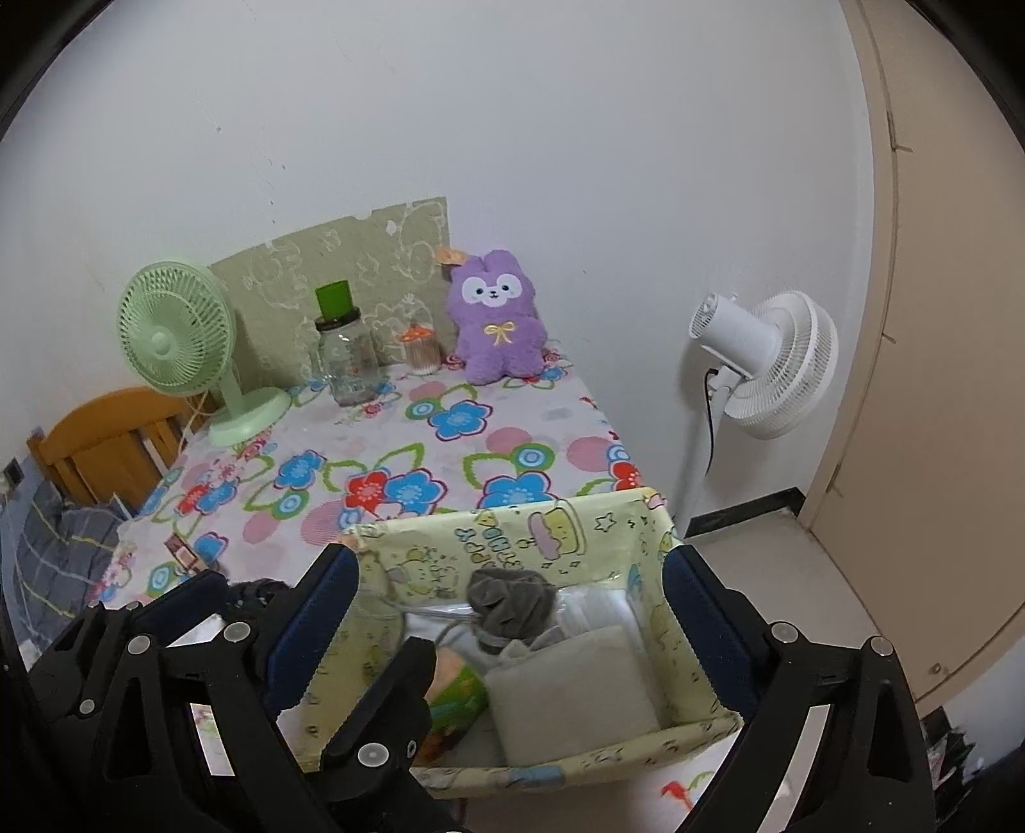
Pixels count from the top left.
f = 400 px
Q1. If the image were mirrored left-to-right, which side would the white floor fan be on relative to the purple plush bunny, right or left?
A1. left

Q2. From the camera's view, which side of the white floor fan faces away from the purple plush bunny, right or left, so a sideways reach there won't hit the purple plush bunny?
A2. right

